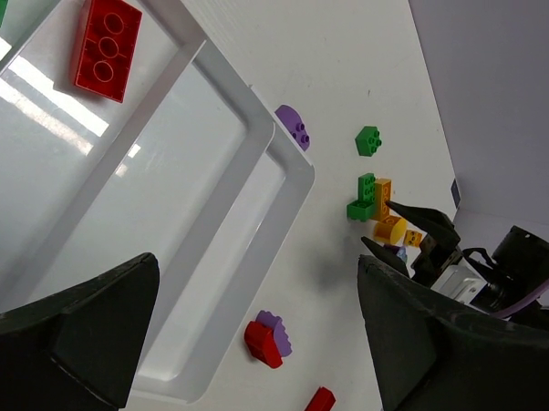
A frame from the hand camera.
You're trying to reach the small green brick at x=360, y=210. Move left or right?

right

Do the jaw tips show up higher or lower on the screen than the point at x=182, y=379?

higher

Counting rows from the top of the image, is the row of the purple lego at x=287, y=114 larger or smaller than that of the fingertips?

smaller

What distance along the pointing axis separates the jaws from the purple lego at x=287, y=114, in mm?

255

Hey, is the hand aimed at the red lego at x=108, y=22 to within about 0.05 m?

no

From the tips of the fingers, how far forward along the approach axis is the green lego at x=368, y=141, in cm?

33.4

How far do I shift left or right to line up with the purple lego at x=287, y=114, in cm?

right by 2.3

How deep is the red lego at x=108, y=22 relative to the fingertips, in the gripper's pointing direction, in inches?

6.6

